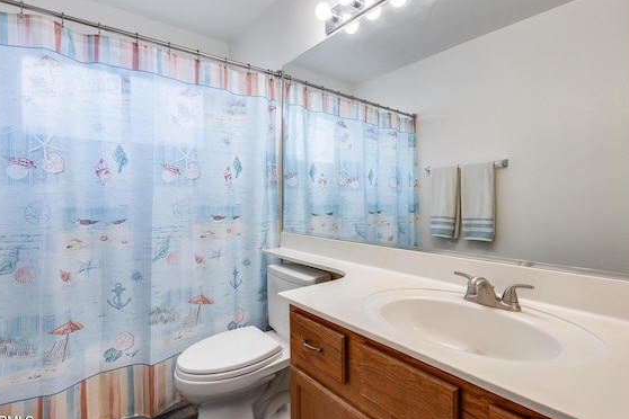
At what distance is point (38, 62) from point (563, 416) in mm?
1986

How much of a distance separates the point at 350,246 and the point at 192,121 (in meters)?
1.07

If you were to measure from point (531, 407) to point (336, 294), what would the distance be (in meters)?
0.61

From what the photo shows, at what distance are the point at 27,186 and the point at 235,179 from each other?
893mm

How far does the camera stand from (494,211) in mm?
1049

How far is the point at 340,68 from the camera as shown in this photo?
65.1 inches

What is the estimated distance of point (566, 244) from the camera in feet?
2.95

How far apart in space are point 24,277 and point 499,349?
179 cm

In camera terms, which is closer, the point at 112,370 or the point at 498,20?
the point at 498,20

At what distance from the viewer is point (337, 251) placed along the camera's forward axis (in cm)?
158

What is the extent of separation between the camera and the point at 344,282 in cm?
118

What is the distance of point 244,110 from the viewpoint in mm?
1773

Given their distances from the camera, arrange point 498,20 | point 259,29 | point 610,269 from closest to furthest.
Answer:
point 610,269
point 498,20
point 259,29

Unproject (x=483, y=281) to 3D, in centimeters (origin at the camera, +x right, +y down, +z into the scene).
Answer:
(50, 21, 90)

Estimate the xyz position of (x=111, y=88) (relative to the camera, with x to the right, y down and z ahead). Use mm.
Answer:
(-976, -583, 1427)

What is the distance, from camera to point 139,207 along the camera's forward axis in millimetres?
1504

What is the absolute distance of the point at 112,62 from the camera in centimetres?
143

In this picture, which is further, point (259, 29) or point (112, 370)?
point (259, 29)

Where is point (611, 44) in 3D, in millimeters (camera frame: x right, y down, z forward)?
(808, -451, 808)

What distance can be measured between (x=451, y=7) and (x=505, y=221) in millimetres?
848

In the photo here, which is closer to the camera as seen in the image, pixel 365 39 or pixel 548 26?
pixel 548 26

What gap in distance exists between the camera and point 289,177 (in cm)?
191

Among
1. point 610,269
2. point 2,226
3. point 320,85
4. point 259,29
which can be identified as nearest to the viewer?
point 610,269
